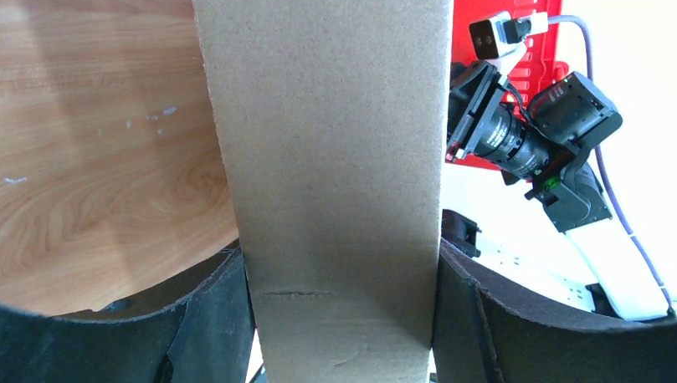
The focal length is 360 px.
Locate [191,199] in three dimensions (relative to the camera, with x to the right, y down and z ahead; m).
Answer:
(-0.087, 0.005, 0.214)

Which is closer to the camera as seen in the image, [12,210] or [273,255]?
[273,255]

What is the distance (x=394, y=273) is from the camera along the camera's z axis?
85mm

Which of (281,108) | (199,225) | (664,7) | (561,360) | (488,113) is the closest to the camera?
(561,360)

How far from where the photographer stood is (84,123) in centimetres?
15.4

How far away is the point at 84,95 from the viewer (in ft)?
0.505

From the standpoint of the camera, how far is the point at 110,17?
16.3 centimetres

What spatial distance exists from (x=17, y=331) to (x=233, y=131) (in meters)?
0.049

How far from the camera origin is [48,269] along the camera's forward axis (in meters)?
0.144

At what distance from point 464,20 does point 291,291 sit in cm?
45.3

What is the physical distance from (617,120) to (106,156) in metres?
0.417

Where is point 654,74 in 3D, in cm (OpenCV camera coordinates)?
(54.6, -20.3, 60.6)

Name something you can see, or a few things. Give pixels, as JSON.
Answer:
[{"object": "cardboard panel", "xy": [328, 155]}]

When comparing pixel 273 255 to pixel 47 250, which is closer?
pixel 273 255

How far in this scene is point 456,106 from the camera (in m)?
0.346

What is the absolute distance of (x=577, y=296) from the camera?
49.0cm

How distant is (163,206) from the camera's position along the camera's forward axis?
19.6cm

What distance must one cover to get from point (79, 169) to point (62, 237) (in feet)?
0.094
